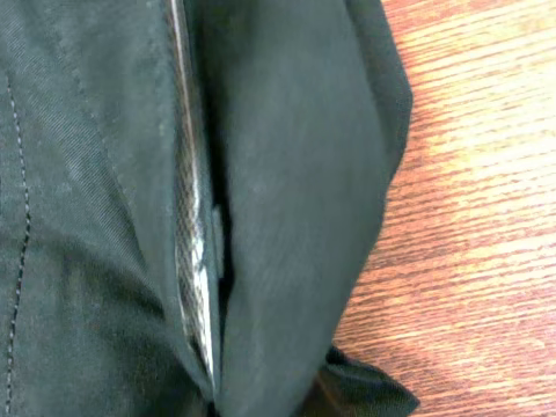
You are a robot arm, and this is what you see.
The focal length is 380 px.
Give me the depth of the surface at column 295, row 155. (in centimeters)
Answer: ~9.0 cm
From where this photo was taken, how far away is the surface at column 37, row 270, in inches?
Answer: ~4.8 in
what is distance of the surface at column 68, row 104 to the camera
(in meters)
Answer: ~0.130 m
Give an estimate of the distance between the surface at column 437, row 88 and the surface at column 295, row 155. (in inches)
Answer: ~2.5 in
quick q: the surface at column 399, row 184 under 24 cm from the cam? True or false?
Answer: True
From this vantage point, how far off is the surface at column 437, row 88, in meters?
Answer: ~0.125 m
